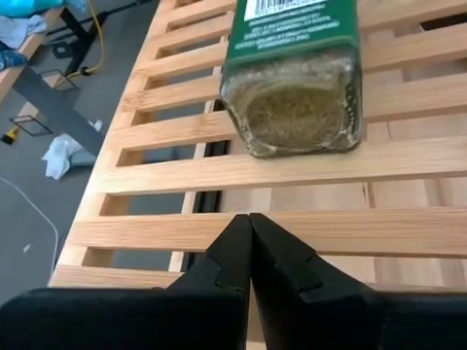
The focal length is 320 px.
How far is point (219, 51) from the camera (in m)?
0.171
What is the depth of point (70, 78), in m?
2.327
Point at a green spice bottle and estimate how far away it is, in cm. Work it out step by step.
Position in the image: (292, 79)
Endpoints: (223, 78), (360, 78)
Size in pixels = 360 − 223 = 137 px
Real size ≈ 4.0 cm
Depth = focal length × real size / size in pixels = 320 × 4.0 / 137 = 9.3 cm
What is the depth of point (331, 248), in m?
0.103
